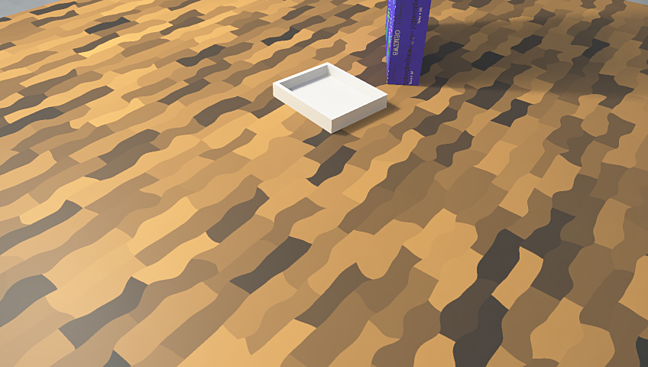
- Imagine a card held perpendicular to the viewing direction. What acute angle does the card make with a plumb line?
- 39 deg
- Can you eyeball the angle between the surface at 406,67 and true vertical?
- 0 deg
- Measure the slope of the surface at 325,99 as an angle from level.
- 0 deg
